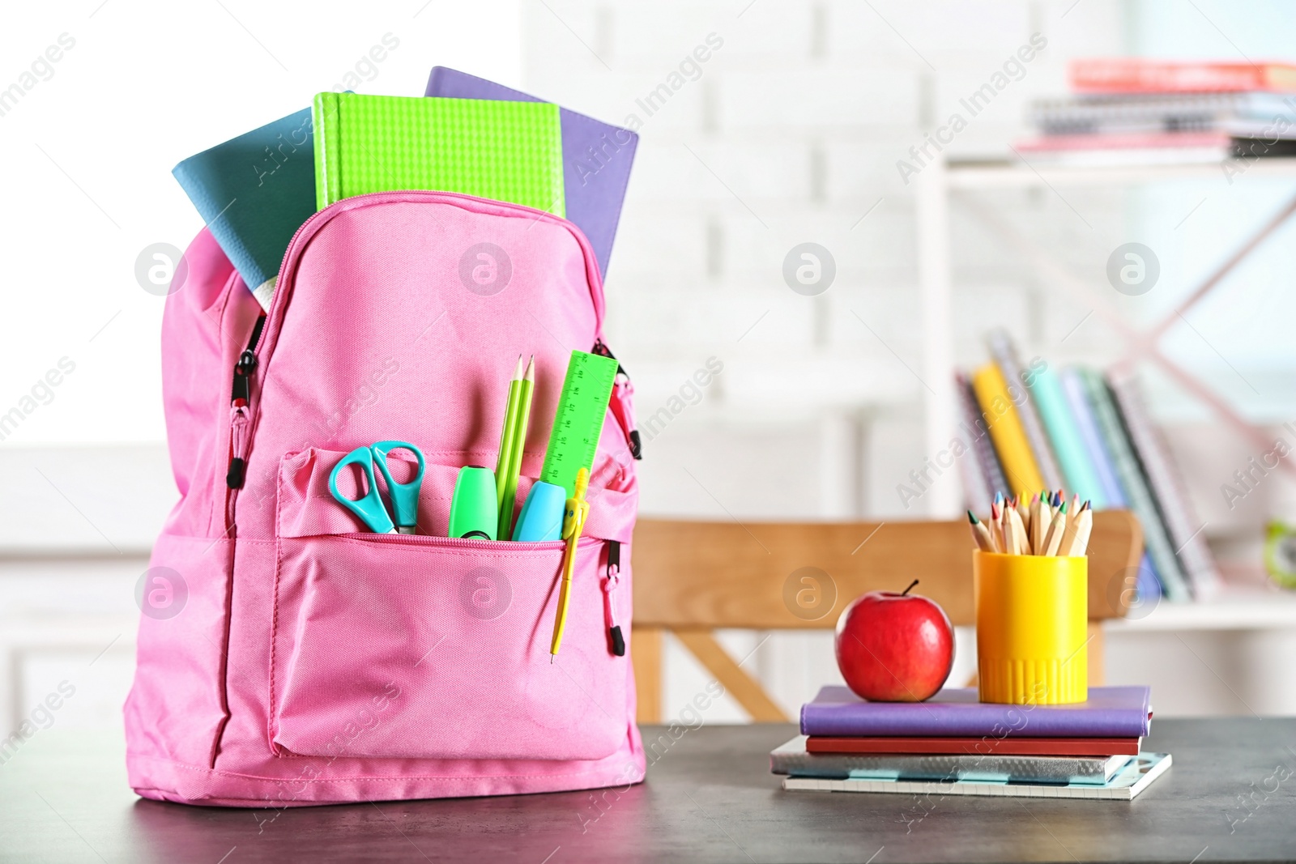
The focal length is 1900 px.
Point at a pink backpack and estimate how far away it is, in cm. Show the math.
Position in the image: (338, 596)
Edge pixels: (354, 798), (411, 192)
Size in pixels = √((411 - 354)² + (798 - 192)²) = 609 px
True size ≈ 37.7 cm
Depth = focal length × true size / size in pixels = 1900 × 37.7 / 609 = 117.6 cm
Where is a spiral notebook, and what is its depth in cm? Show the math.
Position in the image: (437, 149)
Edge pixels: (315, 142), (561, 157)
Size in pixels = √((561 - 315)² + (157 - 142)²) = 246 px
True size ≈ 15.8 cm
Depth = focal length × true size / size in pixels = 1900 × 15.8 / 246 = 122.0 cm
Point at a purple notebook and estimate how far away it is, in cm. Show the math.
Position in the image: (980, 715)
Edge pixels: (801, 715), (1148, 715)
Size in pixels = 1148 - 801 = 347 px
True size ≈ 21.9 cm
Depth = focal length × true size / size in pixels = 1900 × 21.9 / 347 = 119.9 cm
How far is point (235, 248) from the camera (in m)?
1.19
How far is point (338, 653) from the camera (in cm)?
114.7
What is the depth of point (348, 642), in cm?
114.9
